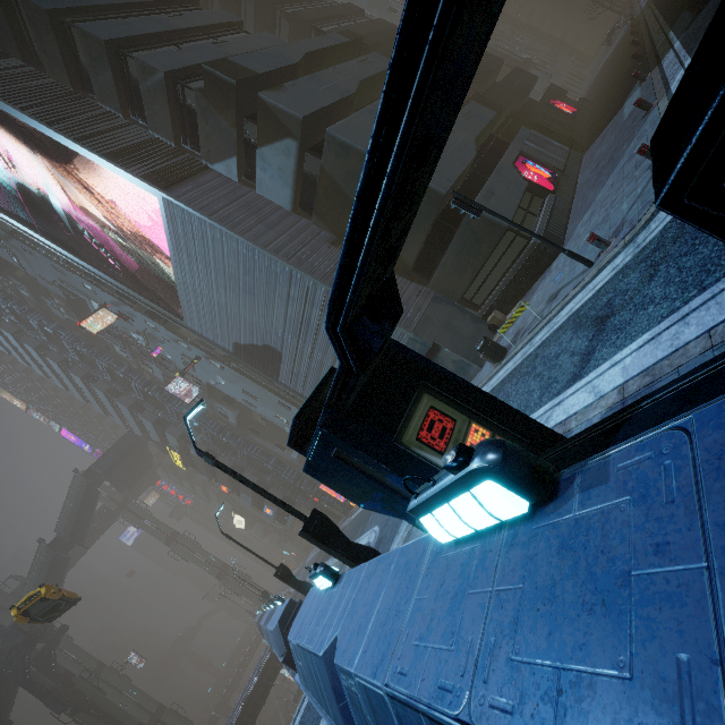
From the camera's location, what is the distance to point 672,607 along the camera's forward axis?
1082 mm

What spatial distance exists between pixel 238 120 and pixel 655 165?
1696cm

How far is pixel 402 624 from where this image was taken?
112 inches

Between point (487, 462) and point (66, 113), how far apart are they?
23.3 meters

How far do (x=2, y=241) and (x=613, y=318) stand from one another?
42.2 m

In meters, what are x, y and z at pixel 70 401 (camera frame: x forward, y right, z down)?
(61.28, -49.31, 6.61)

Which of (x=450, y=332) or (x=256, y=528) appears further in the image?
(x=256, y=528)

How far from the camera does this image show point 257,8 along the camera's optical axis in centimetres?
2589

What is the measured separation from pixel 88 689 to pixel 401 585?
171 feet

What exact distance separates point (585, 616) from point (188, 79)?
2078 cm

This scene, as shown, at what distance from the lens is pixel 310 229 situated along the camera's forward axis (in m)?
16.2

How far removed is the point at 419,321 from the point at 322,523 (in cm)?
898

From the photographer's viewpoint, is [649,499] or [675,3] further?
[675,3]

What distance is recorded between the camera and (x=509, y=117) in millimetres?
25250

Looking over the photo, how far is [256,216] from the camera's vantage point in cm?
1573

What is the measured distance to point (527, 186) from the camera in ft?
50.8

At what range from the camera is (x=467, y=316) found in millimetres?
15570

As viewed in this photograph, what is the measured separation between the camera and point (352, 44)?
66.7 ft

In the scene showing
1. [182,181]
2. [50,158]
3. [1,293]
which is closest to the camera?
[182,181]

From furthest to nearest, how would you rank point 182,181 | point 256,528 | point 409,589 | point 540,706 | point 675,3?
point 256,528 > point 675,3 > point 182,181 > point 409,589 > point 540,706

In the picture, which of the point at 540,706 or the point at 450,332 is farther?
the point at 450,332

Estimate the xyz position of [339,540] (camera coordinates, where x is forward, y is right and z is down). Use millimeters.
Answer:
(8039, -515, 3957)

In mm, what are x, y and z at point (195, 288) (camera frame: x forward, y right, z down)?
(18828, -8679, -3854)
